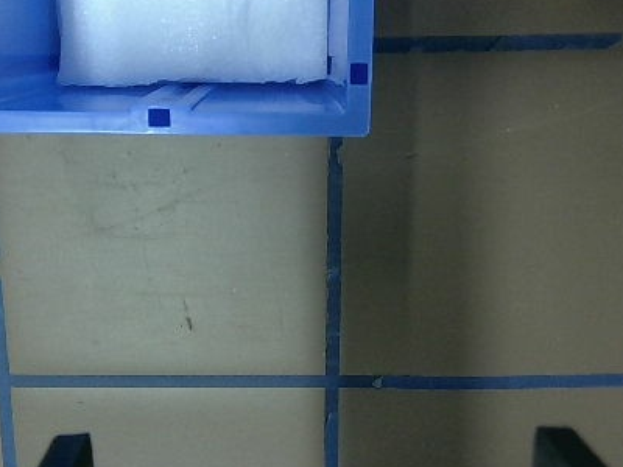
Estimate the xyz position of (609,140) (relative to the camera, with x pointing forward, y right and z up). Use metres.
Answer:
(0.496, 0.198, 0.062)

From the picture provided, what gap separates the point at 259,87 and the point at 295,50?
31 millimetres

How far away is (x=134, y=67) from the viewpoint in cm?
43.3

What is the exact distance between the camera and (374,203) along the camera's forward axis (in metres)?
0.499

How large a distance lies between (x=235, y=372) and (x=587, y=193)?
27.4 cm

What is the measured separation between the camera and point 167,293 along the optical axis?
508 mm

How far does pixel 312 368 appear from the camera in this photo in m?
0.529

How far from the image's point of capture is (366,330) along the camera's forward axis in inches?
20.59

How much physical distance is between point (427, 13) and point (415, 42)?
2.0 cm

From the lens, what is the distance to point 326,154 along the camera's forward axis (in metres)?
0.488

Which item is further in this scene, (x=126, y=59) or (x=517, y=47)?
(x=517, y=47)

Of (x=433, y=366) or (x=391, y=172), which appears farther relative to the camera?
(x=433, y=366)

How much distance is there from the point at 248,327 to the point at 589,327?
240mm

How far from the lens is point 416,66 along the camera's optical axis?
18.74 inches

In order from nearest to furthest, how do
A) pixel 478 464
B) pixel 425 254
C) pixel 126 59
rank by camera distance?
pixel 126 59 < pixel 425 254 < pixel 478 464

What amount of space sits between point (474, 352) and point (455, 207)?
0.107 metres

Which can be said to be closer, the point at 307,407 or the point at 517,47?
the point at 517,47

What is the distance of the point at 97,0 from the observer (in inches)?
16.58

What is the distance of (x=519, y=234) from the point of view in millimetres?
510

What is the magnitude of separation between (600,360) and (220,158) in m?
0.306

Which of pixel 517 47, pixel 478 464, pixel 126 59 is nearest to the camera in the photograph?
pixel 126 59

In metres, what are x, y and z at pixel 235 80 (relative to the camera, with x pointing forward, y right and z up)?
(0.439, -0.046, 0.095)

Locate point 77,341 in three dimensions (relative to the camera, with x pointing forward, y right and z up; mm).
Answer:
(514, -169, -78)
